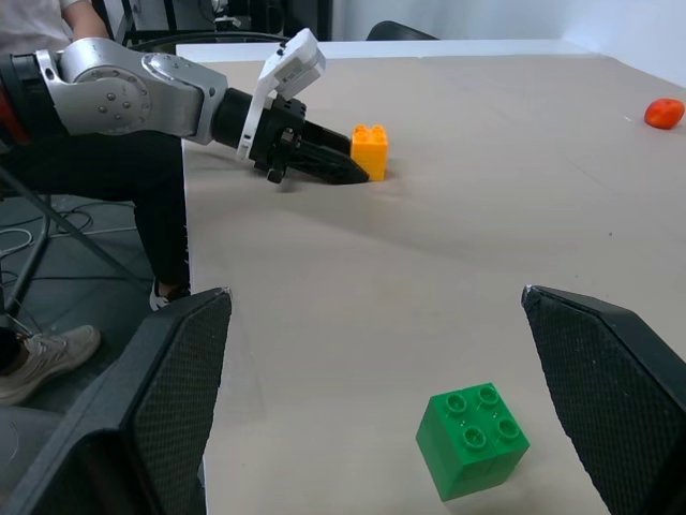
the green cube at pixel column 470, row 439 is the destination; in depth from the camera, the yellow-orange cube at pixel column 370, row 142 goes closer
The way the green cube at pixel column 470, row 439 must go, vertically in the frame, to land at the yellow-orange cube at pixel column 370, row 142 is up.
